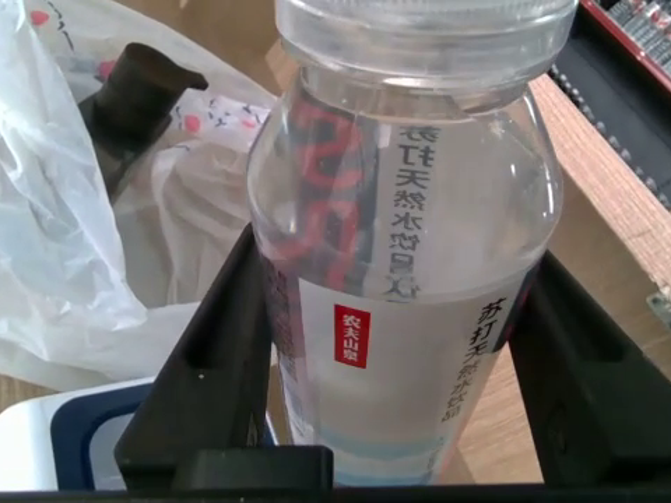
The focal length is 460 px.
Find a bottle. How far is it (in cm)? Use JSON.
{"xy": [404, 175], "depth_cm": 7.2}
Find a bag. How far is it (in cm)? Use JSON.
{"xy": [53, 281], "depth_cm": 18.0}
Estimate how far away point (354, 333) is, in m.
0.086
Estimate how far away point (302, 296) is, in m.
0.086
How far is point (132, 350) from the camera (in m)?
0.199
